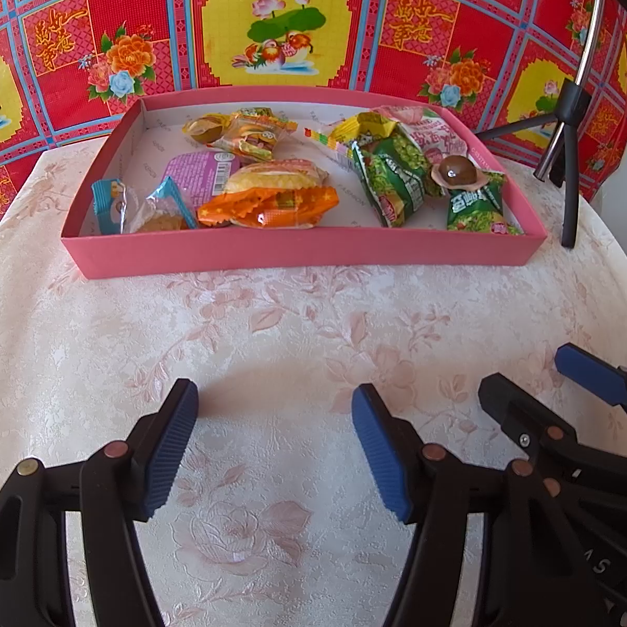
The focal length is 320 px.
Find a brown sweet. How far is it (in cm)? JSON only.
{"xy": [455, 169], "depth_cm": 15.7}
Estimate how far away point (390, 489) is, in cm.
7.0
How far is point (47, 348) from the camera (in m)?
0.129
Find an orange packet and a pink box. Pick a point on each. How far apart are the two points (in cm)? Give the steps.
Orange packet: pixel (258, 207), depth: about 11.3 cm
Pink box: pixel (232, 247), depth: about 14.1 cm
Offset in the image plane: about 1.6 cm
Depth offset = 14.1 - 11.3 = 2.8 cm
Total distance = sqrt(offset in the image plane^2 + depth offset^2) = sqrt(1.6^2 + 2.8^2) = 3.2 cm
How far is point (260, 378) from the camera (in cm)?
12.9
